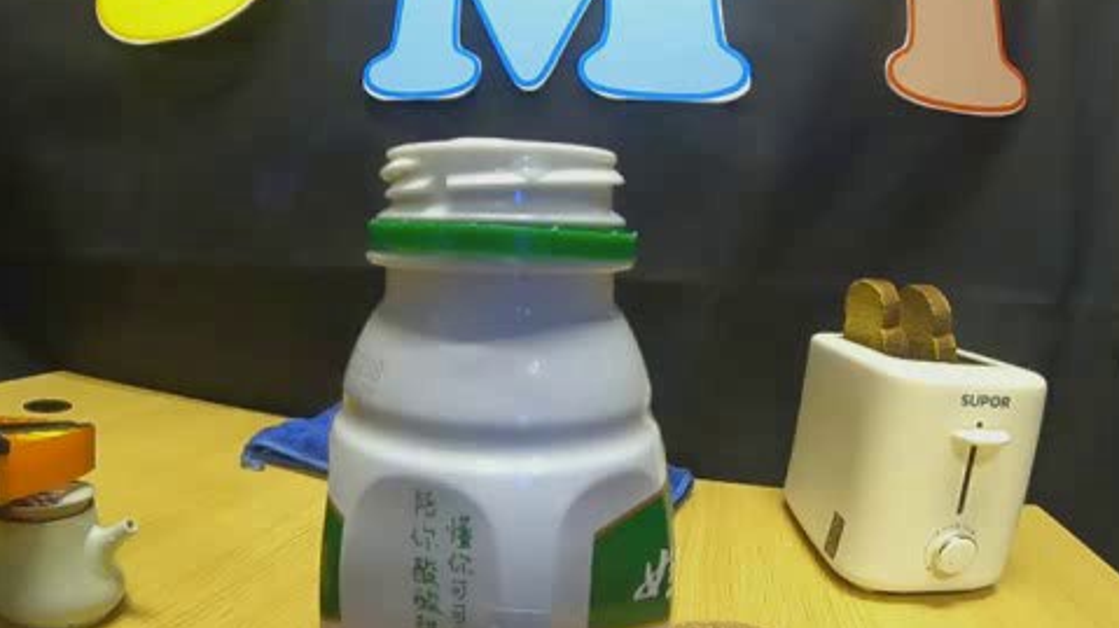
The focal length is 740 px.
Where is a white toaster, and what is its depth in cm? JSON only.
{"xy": [916, 430], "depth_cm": 37.7}
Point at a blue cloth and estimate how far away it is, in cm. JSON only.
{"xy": [295, 442], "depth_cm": 61.0}
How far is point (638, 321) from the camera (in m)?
0.65
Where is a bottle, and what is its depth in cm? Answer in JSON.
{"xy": [503, 517], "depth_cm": 8.5}
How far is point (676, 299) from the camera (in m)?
0.64
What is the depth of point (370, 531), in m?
0.09
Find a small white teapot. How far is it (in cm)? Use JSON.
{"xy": [45, 559], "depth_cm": 29.8}
